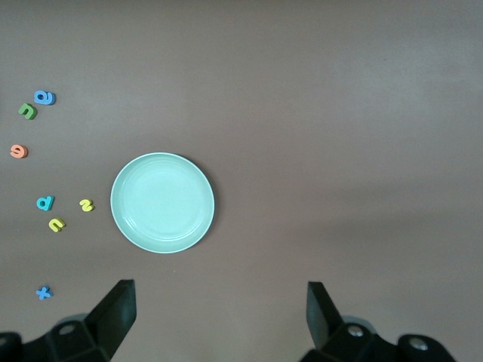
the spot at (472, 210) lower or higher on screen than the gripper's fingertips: higher
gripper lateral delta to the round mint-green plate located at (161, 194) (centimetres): left: 14.6
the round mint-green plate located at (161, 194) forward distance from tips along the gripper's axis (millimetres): 415
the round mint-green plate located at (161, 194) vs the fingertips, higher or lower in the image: higher
